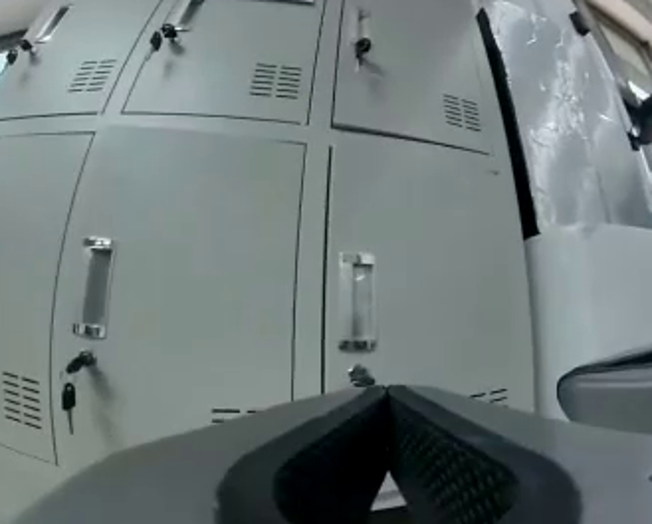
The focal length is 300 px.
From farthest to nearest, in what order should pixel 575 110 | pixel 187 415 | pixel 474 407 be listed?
pixel 575 110
pixel 187 415
pixel 474 407

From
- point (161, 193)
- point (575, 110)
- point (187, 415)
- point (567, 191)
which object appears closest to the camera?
point (187, 415)

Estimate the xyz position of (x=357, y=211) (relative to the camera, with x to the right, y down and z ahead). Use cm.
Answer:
(3.7, -6.1, 35.6)

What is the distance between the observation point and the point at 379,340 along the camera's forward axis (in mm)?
321

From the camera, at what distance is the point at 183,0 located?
1.323 ft

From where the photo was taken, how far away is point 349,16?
42.5 cm

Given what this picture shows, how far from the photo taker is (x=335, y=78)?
39.6 cm

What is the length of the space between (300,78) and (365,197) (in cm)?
20.6

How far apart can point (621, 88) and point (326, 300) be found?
314.9 cm

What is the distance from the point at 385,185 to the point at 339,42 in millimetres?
263

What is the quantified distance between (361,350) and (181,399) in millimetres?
198

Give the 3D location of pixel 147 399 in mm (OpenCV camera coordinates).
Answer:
(-192, 145, 292)

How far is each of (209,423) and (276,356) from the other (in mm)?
102

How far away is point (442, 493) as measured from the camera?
6.7 centimetres

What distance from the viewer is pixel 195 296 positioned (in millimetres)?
320

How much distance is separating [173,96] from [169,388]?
36.3 cm

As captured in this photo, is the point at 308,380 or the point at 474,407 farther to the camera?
the point at 308,380

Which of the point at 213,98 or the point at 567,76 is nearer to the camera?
the point at 213,98

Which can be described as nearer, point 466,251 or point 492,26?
point 466,251

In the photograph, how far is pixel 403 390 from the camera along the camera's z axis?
0.102 metres

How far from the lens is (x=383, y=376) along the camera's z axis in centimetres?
31.4

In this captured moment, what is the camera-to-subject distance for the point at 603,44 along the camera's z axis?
66.64 inches

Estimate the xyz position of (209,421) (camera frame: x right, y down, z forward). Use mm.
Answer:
(-127, 167, 297)
